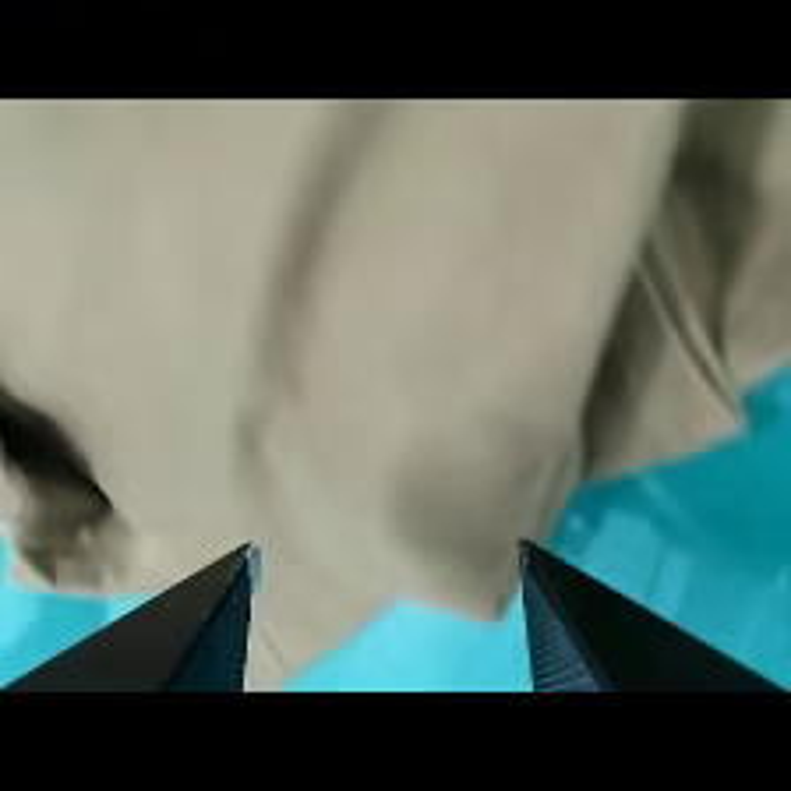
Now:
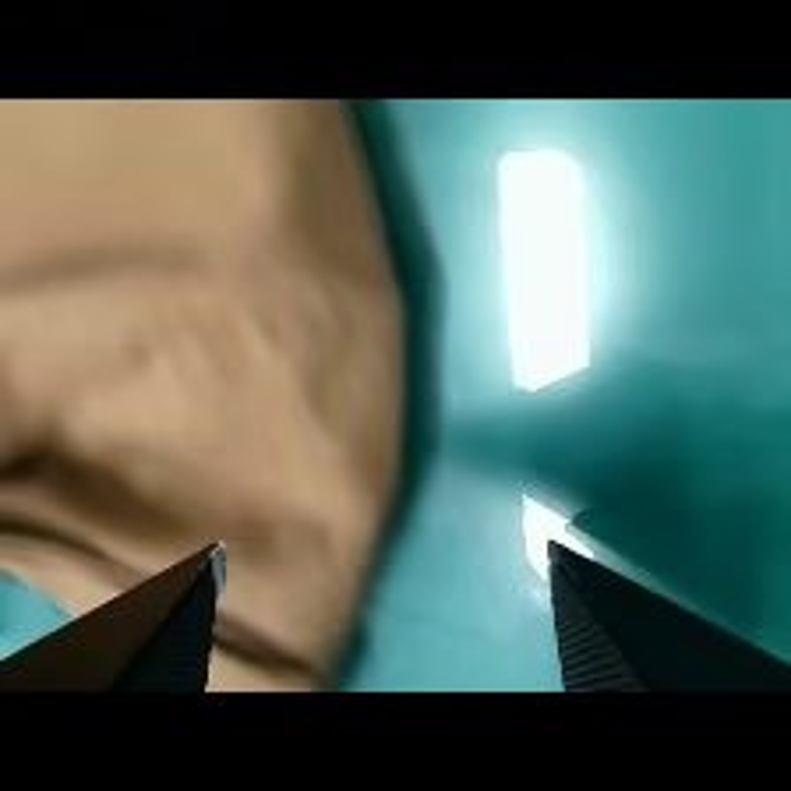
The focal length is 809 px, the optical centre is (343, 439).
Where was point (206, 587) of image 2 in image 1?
on the gripper
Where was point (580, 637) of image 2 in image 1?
on the gripper
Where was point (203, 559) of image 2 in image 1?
on the gripper
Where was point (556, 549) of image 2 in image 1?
on the gripper
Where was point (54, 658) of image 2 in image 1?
on the gripper
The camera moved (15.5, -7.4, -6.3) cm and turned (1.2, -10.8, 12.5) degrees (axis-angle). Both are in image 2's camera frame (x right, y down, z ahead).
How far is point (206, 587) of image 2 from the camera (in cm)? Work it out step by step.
In image 1: it moves with the camera, so can't triangulate
Depth ≈ 15.2 cm
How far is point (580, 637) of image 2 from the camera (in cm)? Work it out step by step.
In image 1: it moves with the camera, so can't triangulate
Depth ≈ 14.6 cm
